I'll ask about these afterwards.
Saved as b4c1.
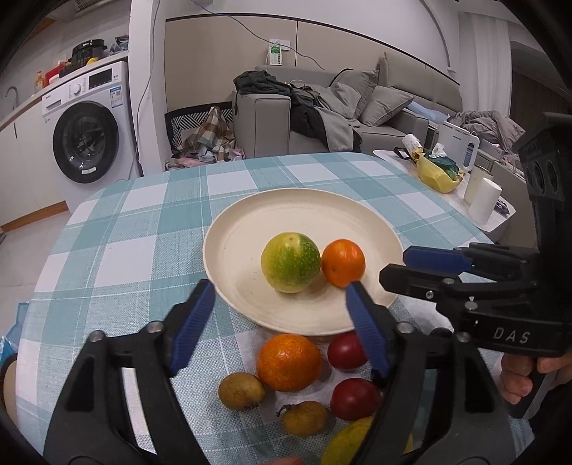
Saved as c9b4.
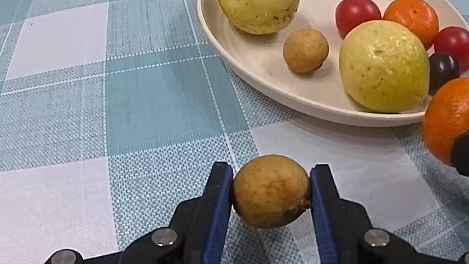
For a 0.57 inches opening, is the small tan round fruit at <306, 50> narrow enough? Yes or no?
No.
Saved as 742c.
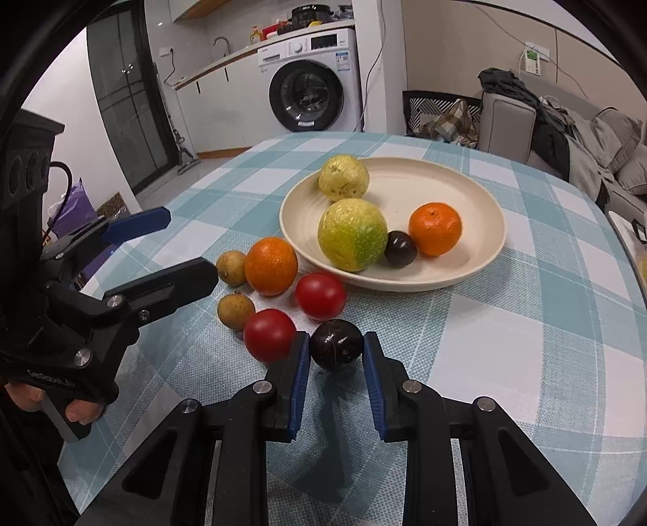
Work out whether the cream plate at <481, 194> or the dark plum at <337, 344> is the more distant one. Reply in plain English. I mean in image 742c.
Seen from the camera, of the cream plate at <481, 194> and the dark plum at <337, 344> the further one is the cream plate.
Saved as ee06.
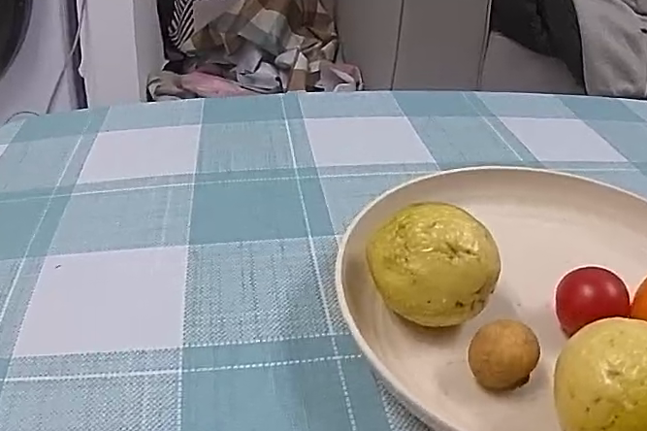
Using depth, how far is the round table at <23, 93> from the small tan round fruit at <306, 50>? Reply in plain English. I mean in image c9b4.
The round table at <23, 93> and the small tan round fruit at <306, 50> sit about 6.9 inches from each other.
